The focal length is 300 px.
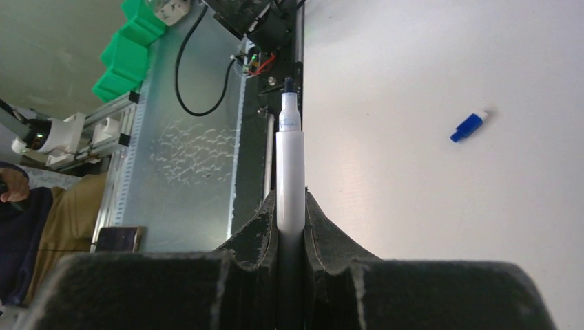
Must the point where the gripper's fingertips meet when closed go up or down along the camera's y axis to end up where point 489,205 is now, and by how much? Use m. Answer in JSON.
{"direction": "down", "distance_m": 0.023}

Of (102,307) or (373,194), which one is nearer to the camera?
(102,307)

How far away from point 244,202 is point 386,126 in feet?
0.782

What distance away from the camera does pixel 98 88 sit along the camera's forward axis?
78.6 cm

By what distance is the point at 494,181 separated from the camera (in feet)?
0.952

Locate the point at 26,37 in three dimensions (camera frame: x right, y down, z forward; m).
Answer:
(-1.290, -0.615, 1.416)

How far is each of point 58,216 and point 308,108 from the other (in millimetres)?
914

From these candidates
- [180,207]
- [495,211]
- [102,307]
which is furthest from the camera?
[180,207]

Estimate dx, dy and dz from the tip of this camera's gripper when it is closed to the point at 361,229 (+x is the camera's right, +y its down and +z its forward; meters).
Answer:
(0.081, 0.059, 0.202)

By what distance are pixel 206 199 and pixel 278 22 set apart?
0.318 m

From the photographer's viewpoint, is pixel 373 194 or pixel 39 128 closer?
pixel 373 194

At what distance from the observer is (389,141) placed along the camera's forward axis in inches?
14.31

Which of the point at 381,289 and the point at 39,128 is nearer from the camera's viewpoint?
the point at 381,289

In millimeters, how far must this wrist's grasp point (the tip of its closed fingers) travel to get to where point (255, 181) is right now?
317

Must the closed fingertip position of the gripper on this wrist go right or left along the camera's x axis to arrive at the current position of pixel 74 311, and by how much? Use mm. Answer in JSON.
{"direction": "left", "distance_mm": 21}

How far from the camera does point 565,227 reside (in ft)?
0.829

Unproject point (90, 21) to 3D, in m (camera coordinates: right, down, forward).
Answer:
(-0.973, -0.685, 1.400)

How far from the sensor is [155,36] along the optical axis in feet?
2.647

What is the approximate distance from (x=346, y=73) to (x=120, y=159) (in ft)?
2.005

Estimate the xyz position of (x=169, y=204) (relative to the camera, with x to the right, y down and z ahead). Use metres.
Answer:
(-0.240, 0.076, 0.568)

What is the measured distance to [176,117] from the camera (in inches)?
25.42

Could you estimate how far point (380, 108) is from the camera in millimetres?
382

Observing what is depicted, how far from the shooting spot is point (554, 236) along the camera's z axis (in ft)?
0.836

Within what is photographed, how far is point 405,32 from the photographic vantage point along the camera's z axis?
1.291ft

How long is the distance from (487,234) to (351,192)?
0.490 feet

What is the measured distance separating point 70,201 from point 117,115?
1.123 feet

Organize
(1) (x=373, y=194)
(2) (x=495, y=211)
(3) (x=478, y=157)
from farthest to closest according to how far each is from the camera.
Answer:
(1) (x=373, y=194), (3) (x=478, y=157), (2) (x=495, y=211)
